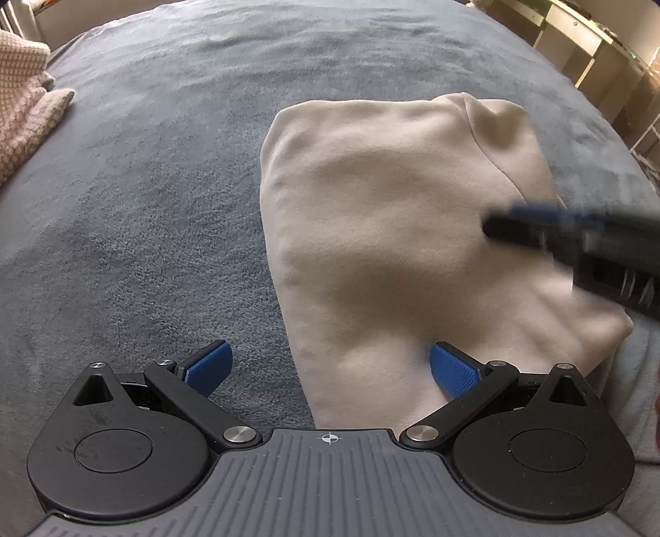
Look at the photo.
Q: Tell me the distance from the viewpoint to the blue bedspread near (144,198).
A: around 0.211 m
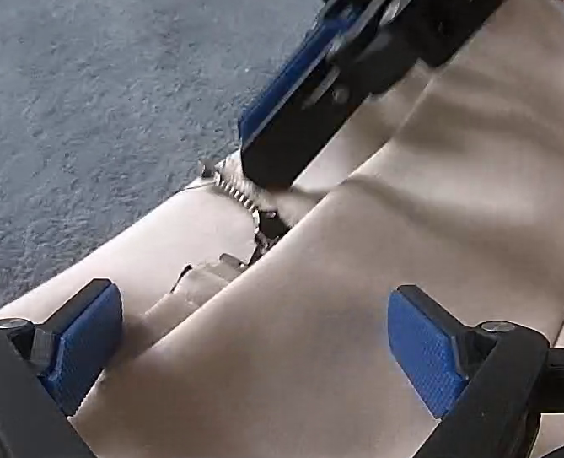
Q: Tell me the distance from the viewpoint to pixel (52,353).
A: around 0.102 m
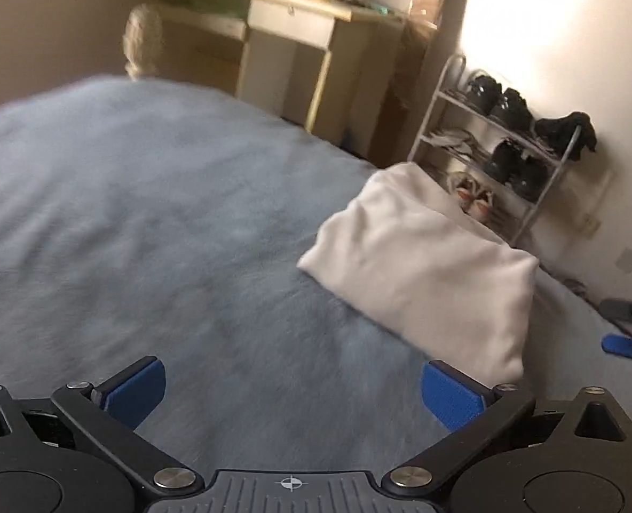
Q: Tell me the distance from the viewpoint to the blue-grey fleecy bed cover near (78,237).
A: around 0.354 m
